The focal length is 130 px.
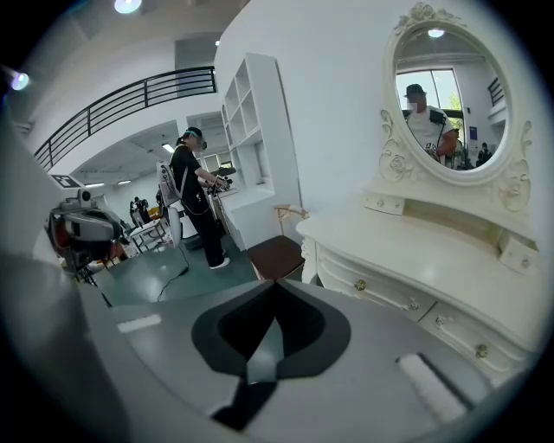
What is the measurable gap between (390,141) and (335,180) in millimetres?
417

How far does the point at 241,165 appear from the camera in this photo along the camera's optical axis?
57.83 inches

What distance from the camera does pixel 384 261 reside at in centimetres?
26.9

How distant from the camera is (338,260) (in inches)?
14.50

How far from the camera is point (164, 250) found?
2.029 metres

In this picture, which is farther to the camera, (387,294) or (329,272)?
(329,272)

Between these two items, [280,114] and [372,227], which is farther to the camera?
[280,114]

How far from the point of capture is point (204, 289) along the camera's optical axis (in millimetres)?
1171

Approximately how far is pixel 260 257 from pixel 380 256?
0.762 meters

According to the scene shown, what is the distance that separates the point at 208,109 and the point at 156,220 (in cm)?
275.6

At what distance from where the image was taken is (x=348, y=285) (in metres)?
0.367

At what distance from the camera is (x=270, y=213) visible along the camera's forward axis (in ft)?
3.423

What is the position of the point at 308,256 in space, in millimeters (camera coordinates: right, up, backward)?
(132, -166, -550)

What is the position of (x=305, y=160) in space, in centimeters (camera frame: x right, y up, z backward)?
(21.0, 45.6, -96.1)

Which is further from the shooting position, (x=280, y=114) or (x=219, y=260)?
(x=219, y=260)

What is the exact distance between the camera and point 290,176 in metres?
1.057

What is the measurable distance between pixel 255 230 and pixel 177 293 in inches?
48.05
